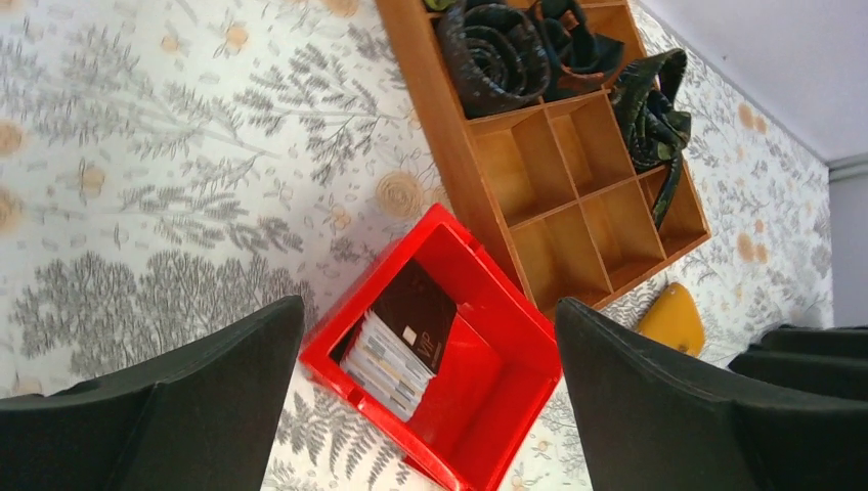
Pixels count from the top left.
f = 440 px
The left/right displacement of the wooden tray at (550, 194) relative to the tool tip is 102mm right.
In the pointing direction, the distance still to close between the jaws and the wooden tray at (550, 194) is 204mm.
